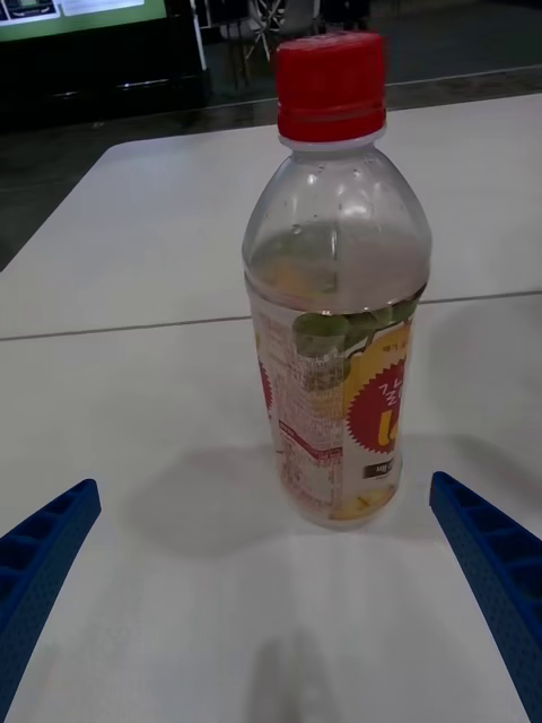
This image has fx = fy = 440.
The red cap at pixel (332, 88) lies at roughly 118 millimeters from the camera.
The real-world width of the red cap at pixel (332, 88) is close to 31 millimeters.
